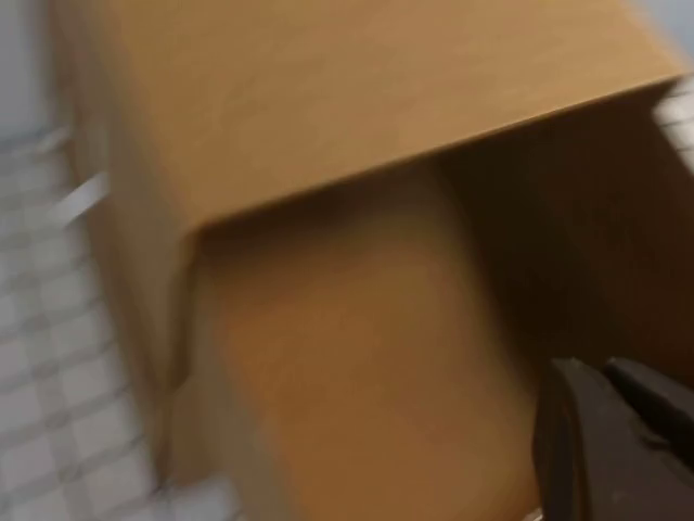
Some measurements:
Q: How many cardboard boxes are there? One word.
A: One
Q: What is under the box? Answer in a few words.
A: A white tiled surface
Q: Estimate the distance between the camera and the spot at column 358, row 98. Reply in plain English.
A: The estimated depth of the spot at column 358, row 98 from the camera is 30.5 cm.
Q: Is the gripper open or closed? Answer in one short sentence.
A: The gripper looks closed, or nearly so.
